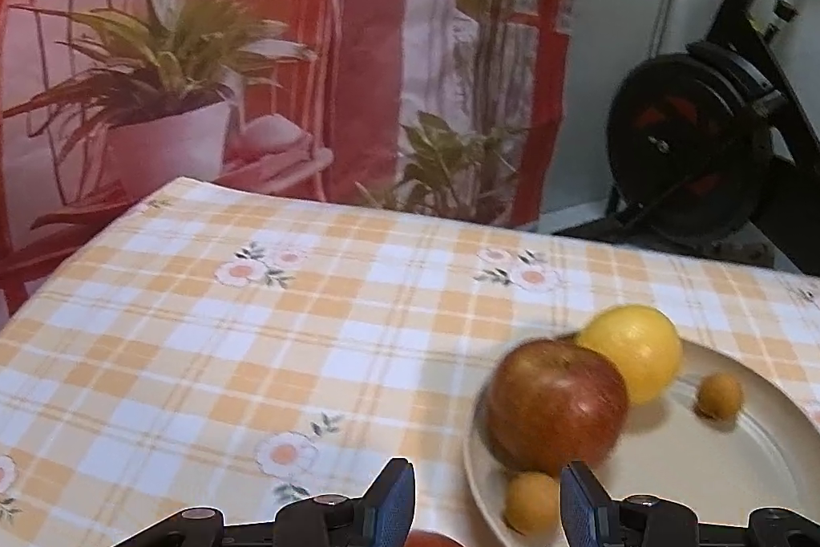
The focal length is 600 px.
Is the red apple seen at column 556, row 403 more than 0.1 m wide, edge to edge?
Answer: No
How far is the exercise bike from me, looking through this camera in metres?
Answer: 1.309 m
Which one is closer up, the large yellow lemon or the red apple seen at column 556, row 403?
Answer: The red apple
